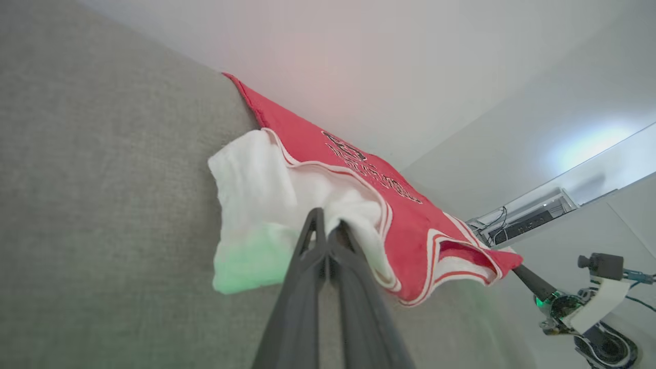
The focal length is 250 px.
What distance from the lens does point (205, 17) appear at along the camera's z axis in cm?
35.5

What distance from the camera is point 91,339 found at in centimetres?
10.7

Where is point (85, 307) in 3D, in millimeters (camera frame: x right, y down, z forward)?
(-110, 60, 111)

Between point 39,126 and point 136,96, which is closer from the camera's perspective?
point 39,126

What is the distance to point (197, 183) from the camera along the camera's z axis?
0.615 feet

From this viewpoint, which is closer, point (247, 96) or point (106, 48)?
point (106, 48)

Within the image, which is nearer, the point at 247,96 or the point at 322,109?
the point at 247,96

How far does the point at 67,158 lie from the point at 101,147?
20 millimetres

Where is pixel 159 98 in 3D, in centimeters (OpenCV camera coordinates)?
(-14.5, -6.9, 21.9)

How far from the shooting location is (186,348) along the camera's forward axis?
0.126 metres

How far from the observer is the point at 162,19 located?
34.5 centimetres

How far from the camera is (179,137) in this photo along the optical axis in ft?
0.672

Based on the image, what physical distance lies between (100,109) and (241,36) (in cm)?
27.0

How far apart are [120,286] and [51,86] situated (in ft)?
0.489

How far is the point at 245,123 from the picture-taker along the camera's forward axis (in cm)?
27.2

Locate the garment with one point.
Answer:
(328, 169)

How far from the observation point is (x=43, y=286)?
106 mm

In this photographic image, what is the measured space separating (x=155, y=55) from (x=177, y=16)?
143 mm
